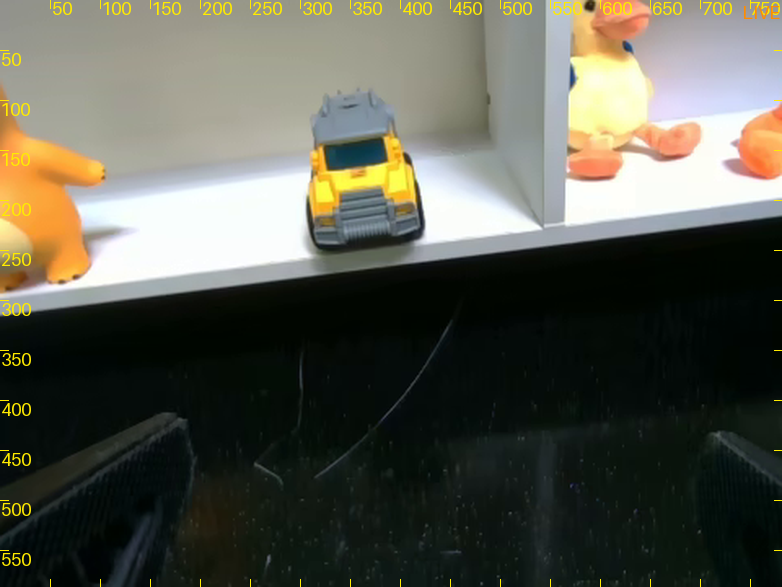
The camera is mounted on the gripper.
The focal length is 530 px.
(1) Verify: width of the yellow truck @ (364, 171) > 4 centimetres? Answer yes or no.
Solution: Yes
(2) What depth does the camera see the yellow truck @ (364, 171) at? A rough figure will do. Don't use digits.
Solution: Twenty-eight centimetres
